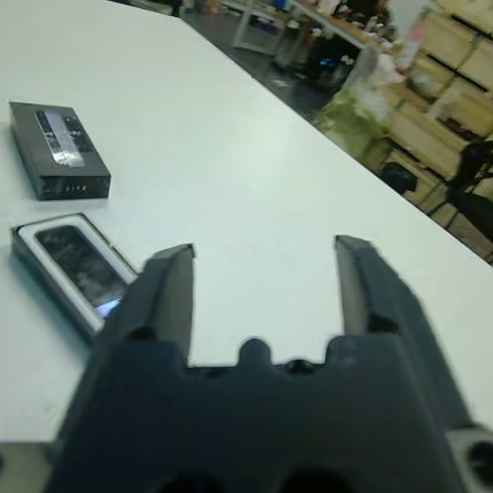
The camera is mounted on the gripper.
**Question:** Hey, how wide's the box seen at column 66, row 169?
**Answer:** The span of the box seen at column 66, row 169 from edge to edge is 6 centimetres.

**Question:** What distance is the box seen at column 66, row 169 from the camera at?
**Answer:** The distance from the camera to the box seen at column 66, row 169 is 27 centimetres.

